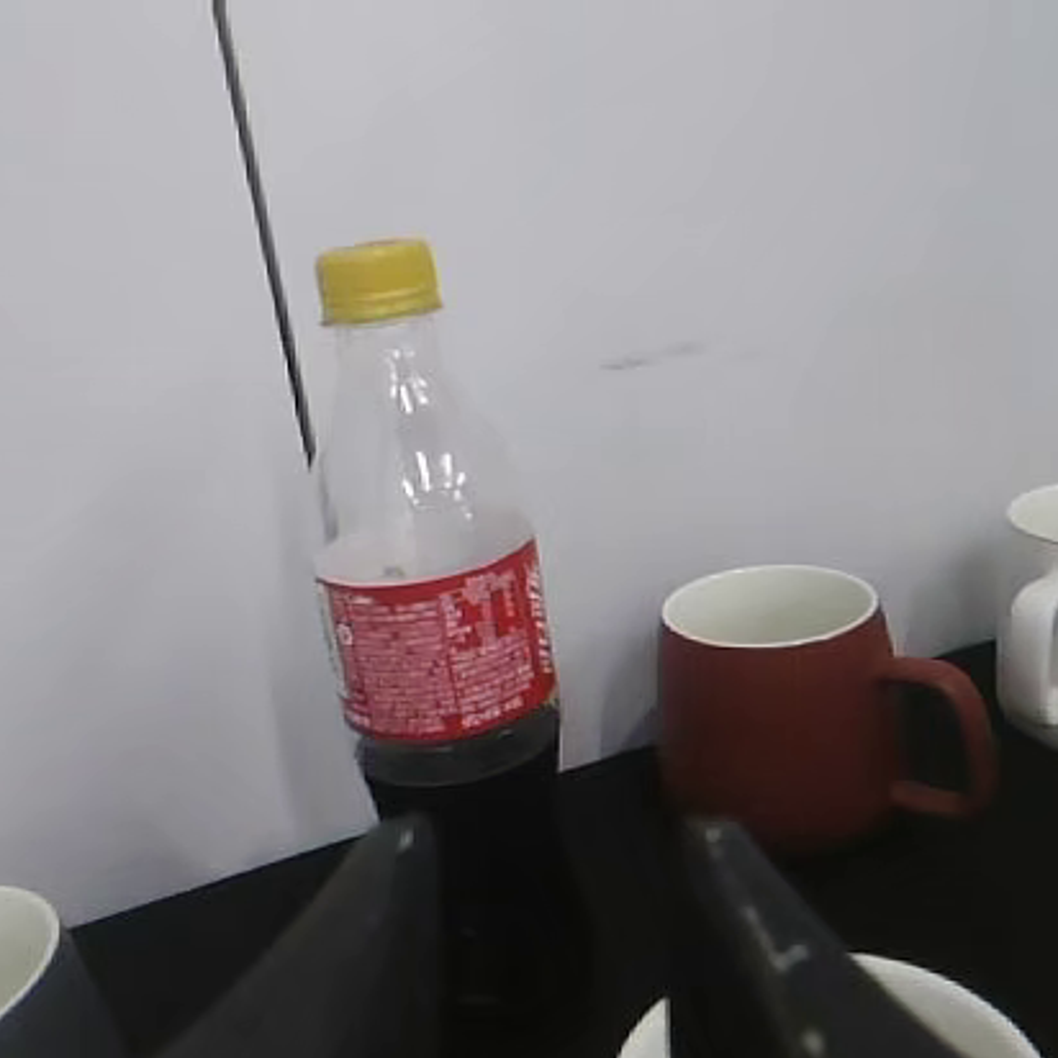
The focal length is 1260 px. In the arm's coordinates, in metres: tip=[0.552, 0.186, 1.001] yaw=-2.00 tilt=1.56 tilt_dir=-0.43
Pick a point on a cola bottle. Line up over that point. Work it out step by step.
Cola bottle: at (445, 668)
Spot straight below the gripper: below the picture
Offset right in the picture ≈ -0.029 m
Offset up in the picture ≈ 0.186 m
Picture right, in the arm's axes = (cos(yaw), sin(yaw)) = (cos(-2.00), sin(-2.00)) = (-0.416, -0.909)
Picture up, in the arm's axes = (-sin(yaw), cos(yaw)) = (0.909, -0.416)
Move = offset right * picture right + offset up * picture up = -0.029 * (-0.416, -0.909) + 0.186 * (0.909, -0.416) = (0.181, -0.051) m
Goal = tip + move = (0.552, 0.186) + (0.181, -0.051) = (0.733, 0.135) m
Distance to move = sqrt(0.181^2 + (-0.051)^2) = 0.188 m
Lined up before moving (within 0.02 m)? 0.188 >= 0.02, so no
